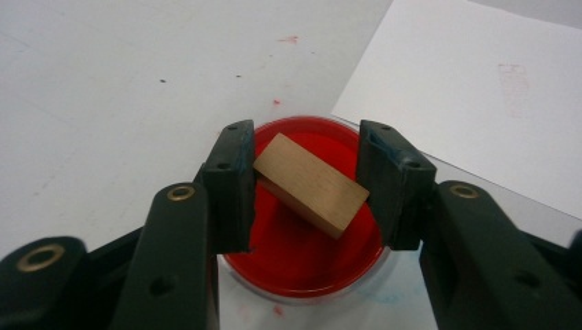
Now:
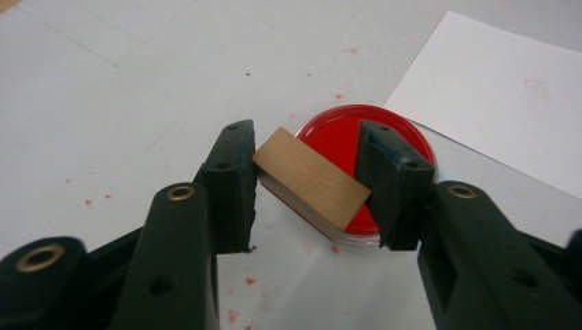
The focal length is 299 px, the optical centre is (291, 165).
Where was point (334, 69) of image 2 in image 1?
[269, 66]
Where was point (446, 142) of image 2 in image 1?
hidden
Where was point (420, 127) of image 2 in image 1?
hidden
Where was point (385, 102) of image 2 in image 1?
[333, 105]
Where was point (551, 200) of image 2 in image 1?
[533, 217]
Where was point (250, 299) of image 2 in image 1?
out of view
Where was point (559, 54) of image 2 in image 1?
[535, 28]
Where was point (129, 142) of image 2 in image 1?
[13, 186]
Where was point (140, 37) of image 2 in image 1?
[23, 39]
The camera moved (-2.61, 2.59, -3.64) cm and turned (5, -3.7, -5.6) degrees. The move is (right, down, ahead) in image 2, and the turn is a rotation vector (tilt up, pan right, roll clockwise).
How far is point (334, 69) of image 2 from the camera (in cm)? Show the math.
Match in image 1: (269, 66)
Lens distortion: small
With the camera's turn undone = (269, 66) rotated by (-5, 3.7, 5.6) degrees = (297, 94)
Shift in x = 297 - 334 = -37 px
Pixels from centre = 297 - 291 = 6 px
Depth = (focal length × move right - pixels from centre × move ahead) / shift = (299 × (-2.61) - 6 × (-3.64)) / (-37) = (-780.39 - (-21.84)) / (-37) = -758.55 / (-37) = 20.5 cm
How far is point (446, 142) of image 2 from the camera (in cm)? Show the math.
Match in image 1: hidden, so can't triangulate
Depth ≈ 17.4 cm
